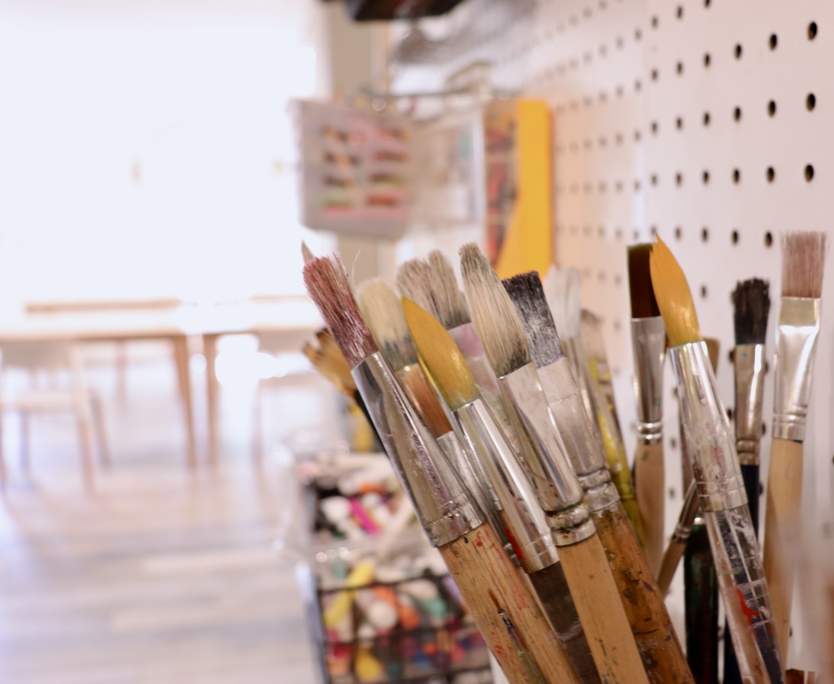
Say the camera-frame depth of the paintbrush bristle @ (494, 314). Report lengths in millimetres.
426
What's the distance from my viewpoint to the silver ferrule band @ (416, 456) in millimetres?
427
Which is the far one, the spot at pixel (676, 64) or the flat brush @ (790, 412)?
spot at pixel (676, 64)
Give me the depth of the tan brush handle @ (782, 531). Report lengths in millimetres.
448
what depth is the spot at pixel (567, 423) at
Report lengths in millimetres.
433
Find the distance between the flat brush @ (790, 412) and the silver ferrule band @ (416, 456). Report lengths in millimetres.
137
